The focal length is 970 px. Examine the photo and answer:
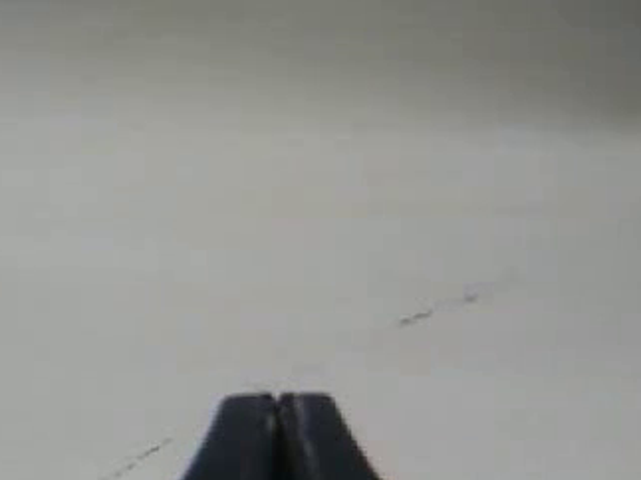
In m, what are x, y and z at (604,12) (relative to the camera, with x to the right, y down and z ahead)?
(0.163, -0.131, 0.570)

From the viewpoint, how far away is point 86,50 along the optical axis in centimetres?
56.4

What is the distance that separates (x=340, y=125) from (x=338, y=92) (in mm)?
34

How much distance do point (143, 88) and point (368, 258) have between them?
192mm

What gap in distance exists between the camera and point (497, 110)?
0.492m

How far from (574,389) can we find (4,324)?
0.215 m

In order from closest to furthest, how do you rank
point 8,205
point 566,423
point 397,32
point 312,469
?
point 312,469
point 566,423
point 8,205
point 397,32

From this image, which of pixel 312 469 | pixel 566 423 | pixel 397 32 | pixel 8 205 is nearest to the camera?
pixel 312 469

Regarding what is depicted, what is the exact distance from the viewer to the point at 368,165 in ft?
1.500

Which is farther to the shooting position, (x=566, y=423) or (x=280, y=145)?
(x=280, y=145)

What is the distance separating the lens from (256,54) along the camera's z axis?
1.810ft

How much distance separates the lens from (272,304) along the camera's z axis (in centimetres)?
38.4

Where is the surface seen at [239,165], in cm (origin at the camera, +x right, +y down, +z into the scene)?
(-3.9, -3.5, 46.2)

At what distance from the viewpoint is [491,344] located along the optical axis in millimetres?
362

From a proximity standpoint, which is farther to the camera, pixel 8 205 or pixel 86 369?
pixel 8 205

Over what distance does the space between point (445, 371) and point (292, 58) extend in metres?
0.251

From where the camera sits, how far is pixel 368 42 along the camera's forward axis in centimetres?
55.6

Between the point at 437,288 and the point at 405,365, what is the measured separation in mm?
45

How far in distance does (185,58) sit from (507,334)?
0.895ft

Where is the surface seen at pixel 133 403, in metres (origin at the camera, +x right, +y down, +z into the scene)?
(-0.066, 0.058, 0.346)

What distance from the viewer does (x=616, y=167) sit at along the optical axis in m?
0.447

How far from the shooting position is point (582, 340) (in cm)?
36.3

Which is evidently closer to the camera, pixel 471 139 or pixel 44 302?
pixel 44 302
